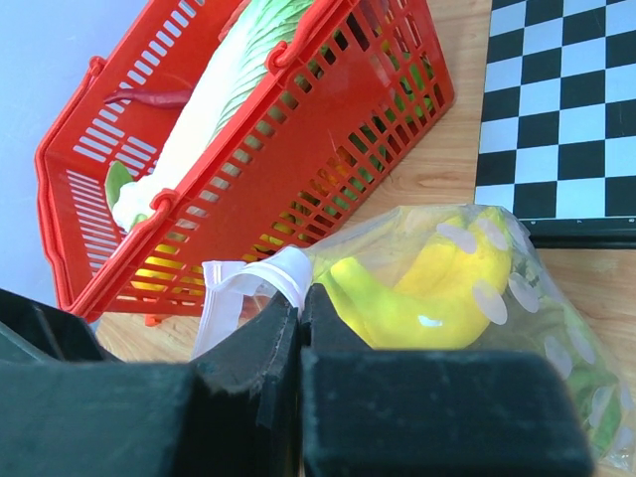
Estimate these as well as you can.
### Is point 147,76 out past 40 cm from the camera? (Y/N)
Y

